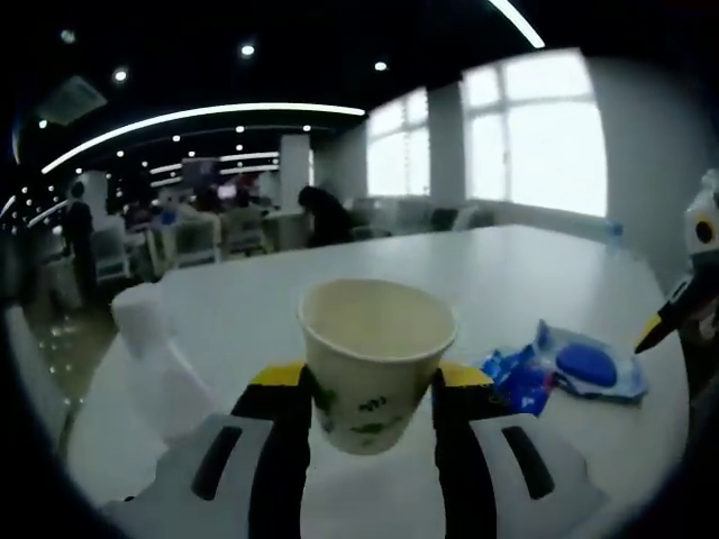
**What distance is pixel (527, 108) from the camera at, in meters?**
Maybe 1.675 meters.

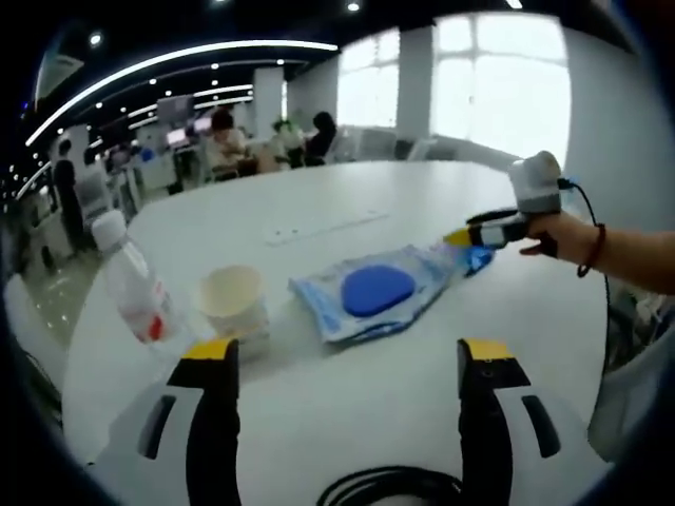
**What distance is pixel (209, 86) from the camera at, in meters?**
Maybe 3.814 meters.

